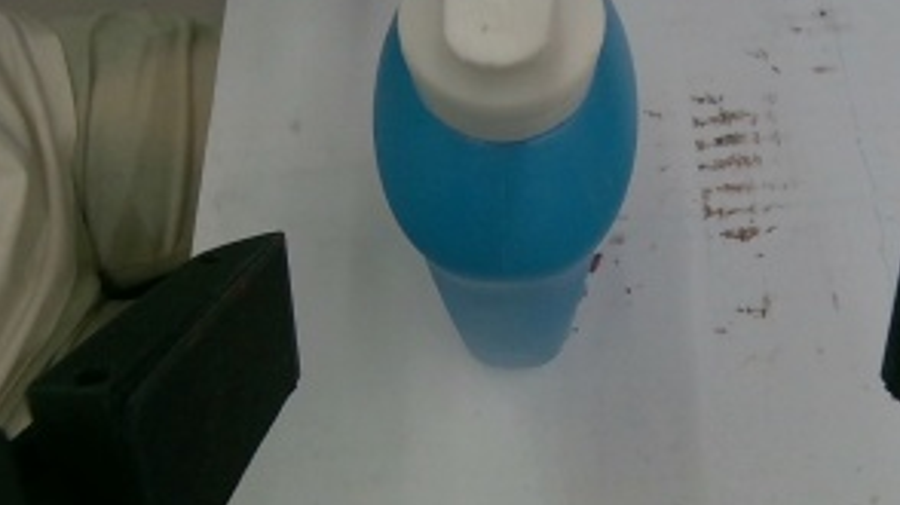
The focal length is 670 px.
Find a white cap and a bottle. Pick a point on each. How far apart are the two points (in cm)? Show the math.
White cap: pixel (500, 4), depth ≈ 9.4 cm
Bottle: pixel (506, 111), depth ≈ 10.2 cm
Offset in the image plane ≈ 1.4 cm
Depth offset = 10.2 - 9.4 = 0.8 cm
Total distance = sqrt(offset in the image plane^2 + depth offset^2) = sqrt(1.4^2 + 0.8^2) = 1.6 cm
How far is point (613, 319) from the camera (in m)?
0.280
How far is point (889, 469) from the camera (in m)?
0.260
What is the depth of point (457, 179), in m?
0.117
